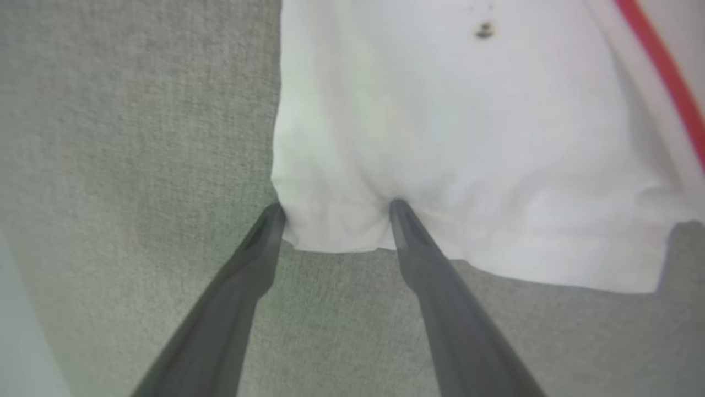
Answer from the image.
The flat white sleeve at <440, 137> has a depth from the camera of 7.8 centimetres.
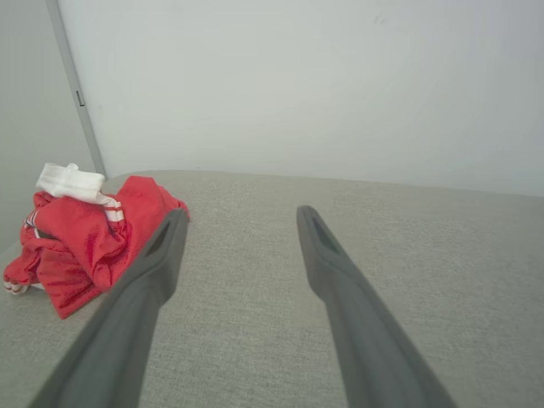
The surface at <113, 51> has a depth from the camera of 57.7 centimetres.
